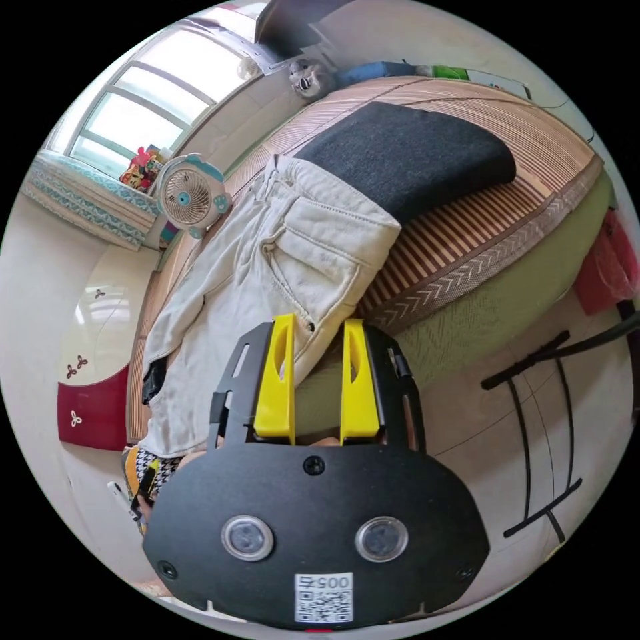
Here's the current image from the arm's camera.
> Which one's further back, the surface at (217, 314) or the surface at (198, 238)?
surface at (198, 238)
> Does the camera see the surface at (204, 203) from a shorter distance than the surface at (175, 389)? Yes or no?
no
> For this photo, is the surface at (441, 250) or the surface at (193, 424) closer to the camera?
surface at (441, 250)
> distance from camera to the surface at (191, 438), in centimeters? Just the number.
38.7
